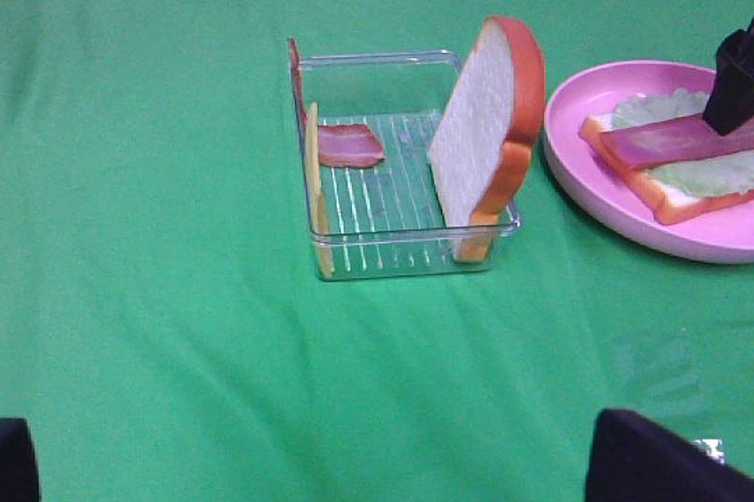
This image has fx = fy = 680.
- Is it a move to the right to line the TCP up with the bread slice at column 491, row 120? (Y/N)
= Y
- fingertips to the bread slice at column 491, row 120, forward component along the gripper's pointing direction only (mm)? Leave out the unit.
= 318
